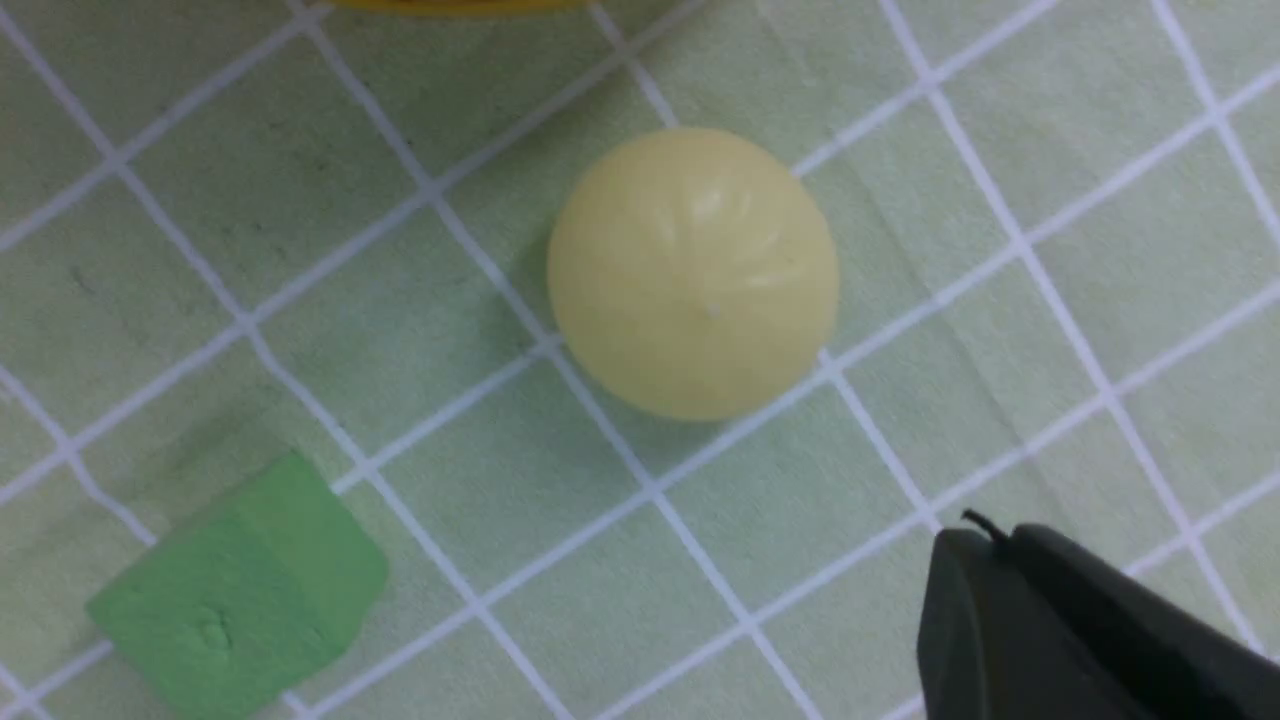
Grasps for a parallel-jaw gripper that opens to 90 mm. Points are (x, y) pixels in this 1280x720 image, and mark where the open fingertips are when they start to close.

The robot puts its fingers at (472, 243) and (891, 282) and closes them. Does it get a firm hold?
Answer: Yes

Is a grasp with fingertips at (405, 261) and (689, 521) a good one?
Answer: No

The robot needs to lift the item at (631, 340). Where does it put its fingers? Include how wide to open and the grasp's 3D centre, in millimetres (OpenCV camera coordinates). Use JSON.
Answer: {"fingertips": [[569, 409], [804, 121]], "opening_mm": 75, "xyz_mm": [8, -21, 184]}

